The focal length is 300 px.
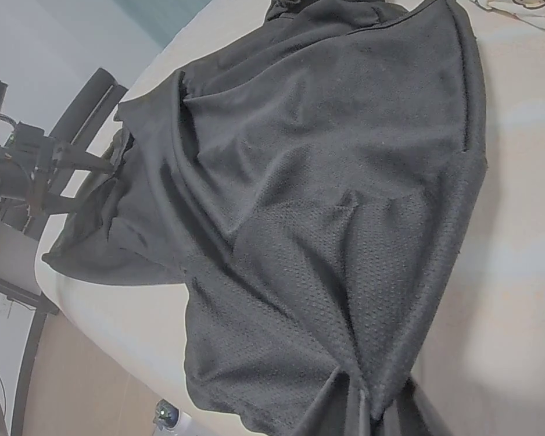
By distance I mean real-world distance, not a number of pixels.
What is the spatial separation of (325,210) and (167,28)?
2.629 m

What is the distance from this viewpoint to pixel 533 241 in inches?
3.31

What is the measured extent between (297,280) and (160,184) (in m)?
0.151

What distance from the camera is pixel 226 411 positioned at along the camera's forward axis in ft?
0.441

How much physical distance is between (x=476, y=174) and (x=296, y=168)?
0.090 metres

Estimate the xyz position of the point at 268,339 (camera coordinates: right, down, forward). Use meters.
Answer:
(-0.003, 0.050, 0.123)

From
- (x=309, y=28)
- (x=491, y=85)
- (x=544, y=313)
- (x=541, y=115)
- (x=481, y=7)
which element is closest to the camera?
(x=544, y=313)

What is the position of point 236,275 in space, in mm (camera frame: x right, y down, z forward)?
(-18, 28, 152)

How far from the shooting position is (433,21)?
0.131 meters

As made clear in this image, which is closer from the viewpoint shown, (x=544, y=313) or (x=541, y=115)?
(x=544, y=313)

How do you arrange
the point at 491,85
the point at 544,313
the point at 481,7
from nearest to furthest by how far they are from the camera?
the point at 544,313, the point at 491,85, the point at 481,7

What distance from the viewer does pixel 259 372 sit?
12.1cm

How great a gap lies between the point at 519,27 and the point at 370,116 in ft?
0.410

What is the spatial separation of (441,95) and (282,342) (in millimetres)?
134

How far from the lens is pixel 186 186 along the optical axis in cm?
21.5

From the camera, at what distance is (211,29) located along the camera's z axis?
2.068 feet

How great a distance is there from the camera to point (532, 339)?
0.072 meters

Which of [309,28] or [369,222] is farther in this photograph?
[309,28]

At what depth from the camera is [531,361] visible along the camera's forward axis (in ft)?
0.228

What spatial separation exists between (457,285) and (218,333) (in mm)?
110

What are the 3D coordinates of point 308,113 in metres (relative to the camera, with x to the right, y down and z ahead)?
(0.020, -0.063, 0.176)

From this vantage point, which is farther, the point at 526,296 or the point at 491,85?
the point at 491,85

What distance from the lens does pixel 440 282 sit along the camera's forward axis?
8.8cm
